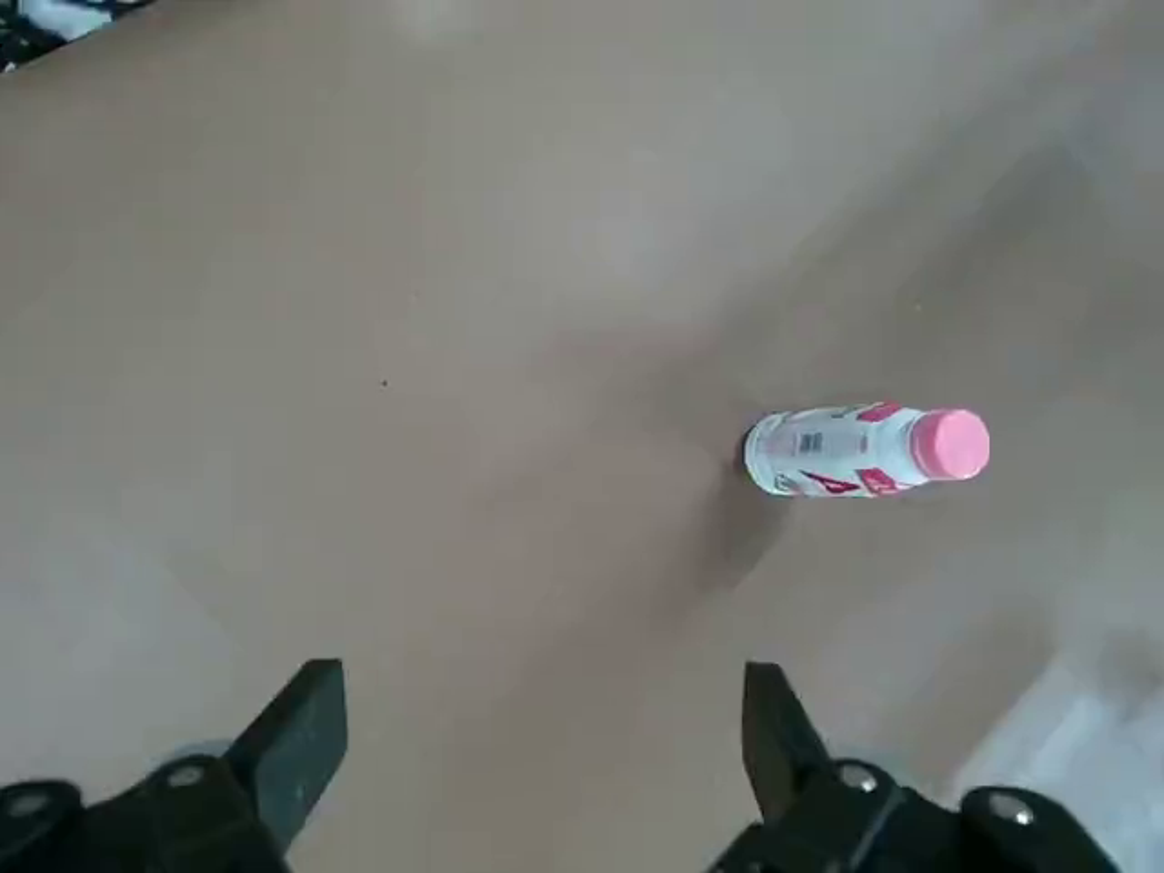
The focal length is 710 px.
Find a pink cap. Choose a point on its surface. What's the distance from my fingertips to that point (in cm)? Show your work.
Where the fingertips would meet: at (547, 675), depth ≈ 15.6 cm
Pink cap: at (952, 437), depth ≈ 39.5 cm
Forward = object depth − fingertip depth = 39.5 − 15.6 = 23.9 cm
Right of the fingertips ≈ 21.5 cm
Down from the fingertips ≈ -5.6 cm
Total distance = √(forward² + right² + down²) = √(23.9² + 21.5² + (-5.6)²) = 32.6 cm
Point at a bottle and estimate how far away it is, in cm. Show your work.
Location: (875, 450)
Opposite edges: (866, 404), (866, 495)
Size in the image = 495 − 404 = 91 px
Actual size ≈ 5.9 cm
Distance from the camera = focal length × actual size / size in the image = 710 × 5.9 / 91 = 46.0 cm
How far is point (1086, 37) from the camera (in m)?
0.69
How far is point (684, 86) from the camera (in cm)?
57.8
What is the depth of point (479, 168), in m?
0.53
